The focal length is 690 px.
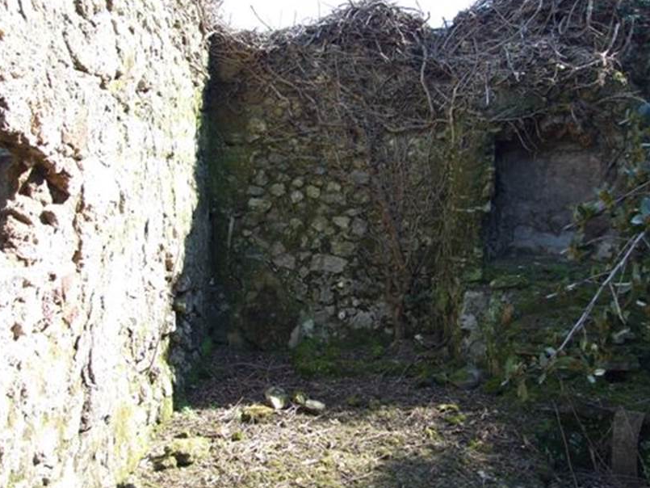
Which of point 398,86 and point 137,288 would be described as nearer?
point 137,288

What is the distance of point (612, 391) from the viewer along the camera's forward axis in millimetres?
4035

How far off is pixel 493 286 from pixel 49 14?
331 cm

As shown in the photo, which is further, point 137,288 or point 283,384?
point 283,384

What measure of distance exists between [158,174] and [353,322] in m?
2.06

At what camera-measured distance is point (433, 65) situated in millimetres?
5557

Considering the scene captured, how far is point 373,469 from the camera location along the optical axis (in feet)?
11.2

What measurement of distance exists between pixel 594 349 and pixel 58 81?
7.53 feet

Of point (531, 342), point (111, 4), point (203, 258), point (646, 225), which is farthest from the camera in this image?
point (203, 258)

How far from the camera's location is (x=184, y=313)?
15.0 ft

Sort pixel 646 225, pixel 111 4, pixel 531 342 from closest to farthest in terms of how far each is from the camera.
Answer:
pixel 646 225, pixel 111 4, pixel 531 342

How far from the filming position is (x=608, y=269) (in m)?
2.96

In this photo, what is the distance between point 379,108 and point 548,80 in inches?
51.7

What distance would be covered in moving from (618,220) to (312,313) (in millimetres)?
2967

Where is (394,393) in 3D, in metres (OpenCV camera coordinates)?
(0.45, 0.96, 4.45)

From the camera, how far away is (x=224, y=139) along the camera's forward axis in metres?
5.64

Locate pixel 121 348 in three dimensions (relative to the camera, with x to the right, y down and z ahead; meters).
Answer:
(-0.98, 0.51, 3.38)

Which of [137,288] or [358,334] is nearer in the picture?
[137,288]

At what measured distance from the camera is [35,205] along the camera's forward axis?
260 centimetres

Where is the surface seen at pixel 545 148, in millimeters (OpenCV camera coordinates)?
(1694, -735, 5308)

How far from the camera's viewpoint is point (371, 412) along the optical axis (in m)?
4.14

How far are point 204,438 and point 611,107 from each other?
3.66 metres

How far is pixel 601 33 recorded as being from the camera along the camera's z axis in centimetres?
539
